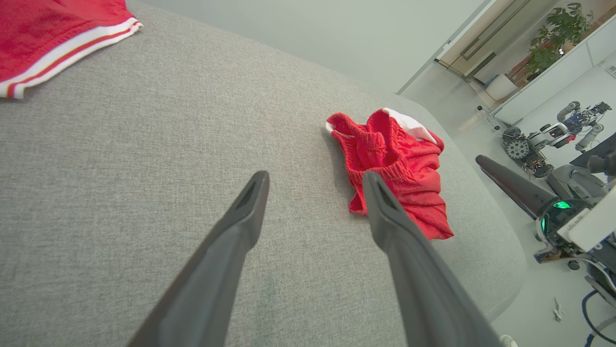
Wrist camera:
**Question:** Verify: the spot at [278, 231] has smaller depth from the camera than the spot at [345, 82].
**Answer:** yes

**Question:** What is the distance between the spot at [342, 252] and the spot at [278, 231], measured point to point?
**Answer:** 0.065 meters

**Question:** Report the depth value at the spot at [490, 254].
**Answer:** 0.369 meters

